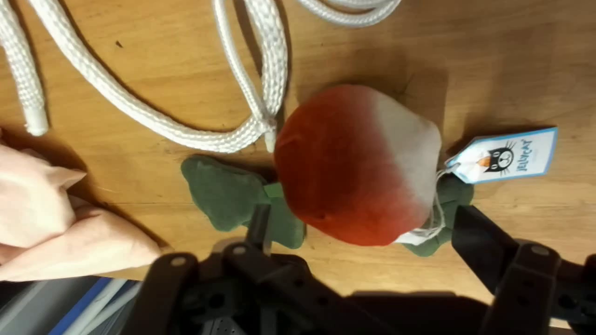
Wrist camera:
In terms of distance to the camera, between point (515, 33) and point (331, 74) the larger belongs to point (331, 74).
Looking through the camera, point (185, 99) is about 22.8cm away.
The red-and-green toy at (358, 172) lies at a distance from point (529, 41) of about 9.8cm.
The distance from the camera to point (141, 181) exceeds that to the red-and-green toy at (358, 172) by 16.3cm.
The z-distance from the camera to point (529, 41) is 15.4cm.
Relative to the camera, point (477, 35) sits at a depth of 15.7cm.
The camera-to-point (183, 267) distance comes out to 10.4cm.
